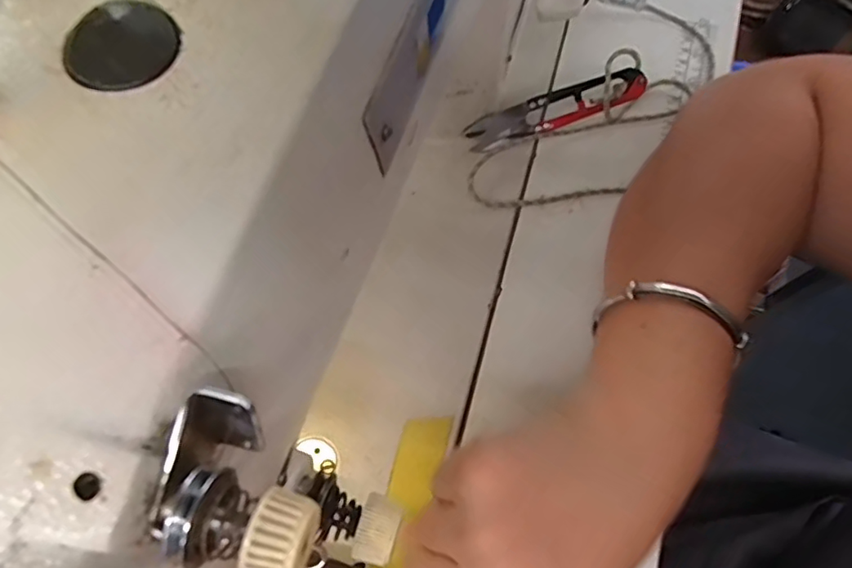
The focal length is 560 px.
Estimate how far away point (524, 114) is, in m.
0.337
